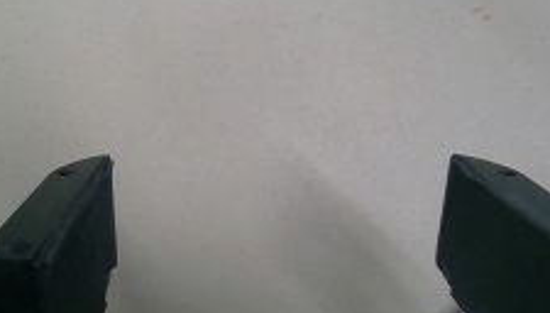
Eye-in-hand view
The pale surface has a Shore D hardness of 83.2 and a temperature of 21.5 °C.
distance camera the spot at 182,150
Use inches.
6.0
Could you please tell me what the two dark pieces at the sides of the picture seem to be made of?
They seem to be made of dark, hard plastic.
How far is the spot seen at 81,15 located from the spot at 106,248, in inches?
3.8
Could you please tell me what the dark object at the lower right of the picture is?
A gripper finger
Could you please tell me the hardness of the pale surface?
83.2 Shore D
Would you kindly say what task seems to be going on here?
No clear task; nothing being held
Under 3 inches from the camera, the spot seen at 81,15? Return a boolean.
false
